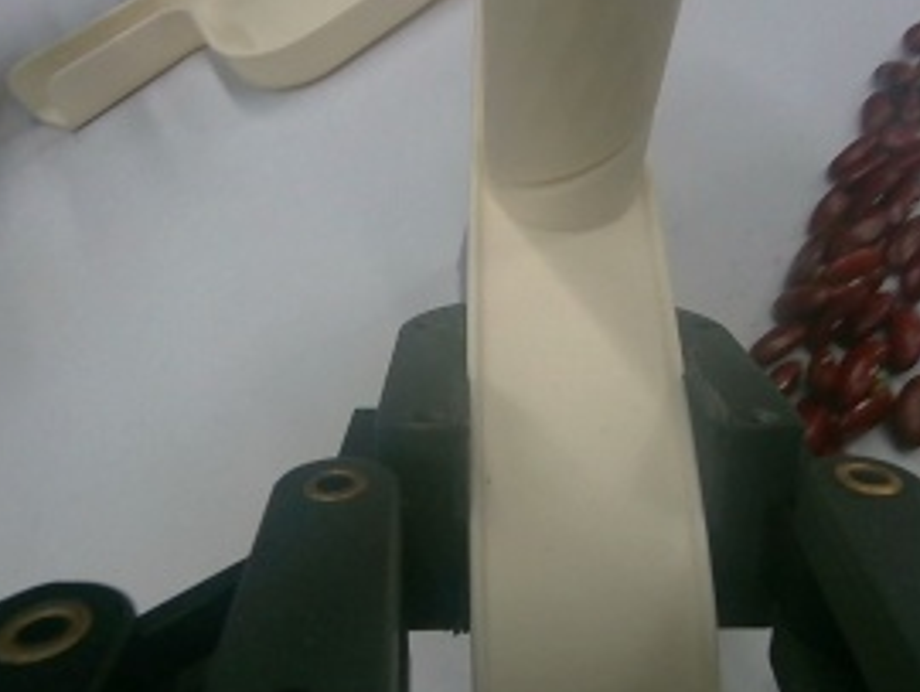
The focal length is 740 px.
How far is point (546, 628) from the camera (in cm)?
7.4
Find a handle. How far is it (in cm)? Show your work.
Pixel: (76, 76)
Opposite edges: (30, 106), (190, 9)
Size in the image = √((190 − 30)² + (106 − 9)²) = 187 px
Real size ≈ 8.1 cm
Depth = focal length × real size / size in the image = 740 × 8.1 / 187 = 32.1 cm
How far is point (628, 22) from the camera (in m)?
0.075
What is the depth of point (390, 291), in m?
0.215
